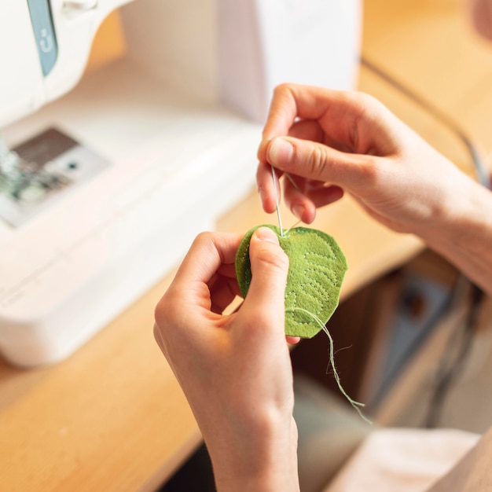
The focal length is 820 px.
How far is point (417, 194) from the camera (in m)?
0.455
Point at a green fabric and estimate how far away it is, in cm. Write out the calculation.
Location: (302, 277)
Opposite edges: (274, 225), (327, 321)
Apparent size = sqrt((327 - 274)**2 + (321 - 225)**2) = 110 px
Real size ~ 5.2 cm
Distance = focal length * real size / apparent size = 820 * 5.2 / 110 = 38.8 cm
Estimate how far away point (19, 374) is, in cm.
47.4
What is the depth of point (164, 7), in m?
0.526
